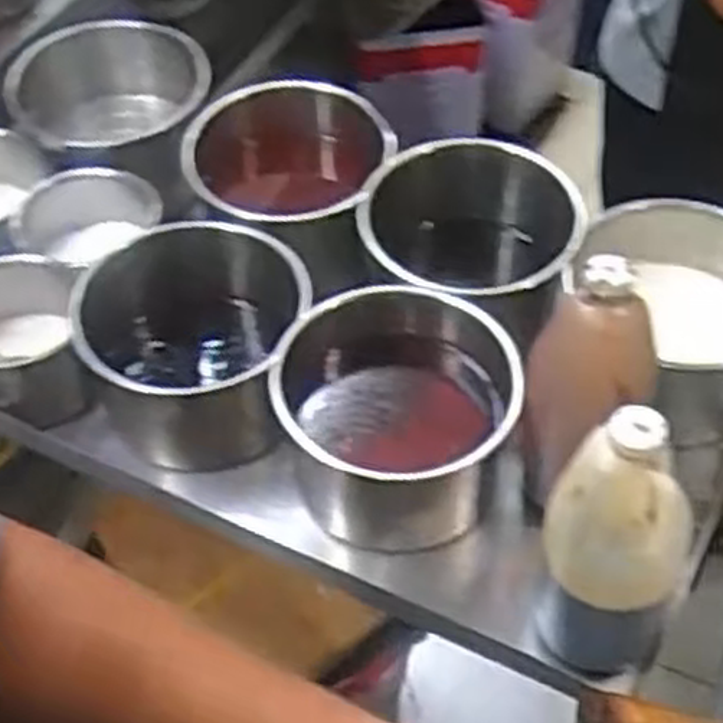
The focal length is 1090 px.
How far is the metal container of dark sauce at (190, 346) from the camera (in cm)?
86.2
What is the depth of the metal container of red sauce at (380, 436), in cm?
82.0
